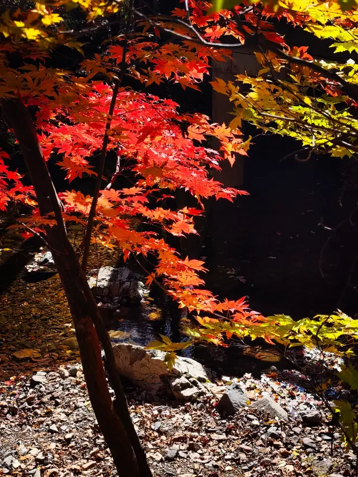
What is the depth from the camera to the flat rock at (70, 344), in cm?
661.3
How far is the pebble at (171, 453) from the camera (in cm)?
416.0
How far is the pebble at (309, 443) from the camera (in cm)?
441.4
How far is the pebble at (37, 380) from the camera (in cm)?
544.1
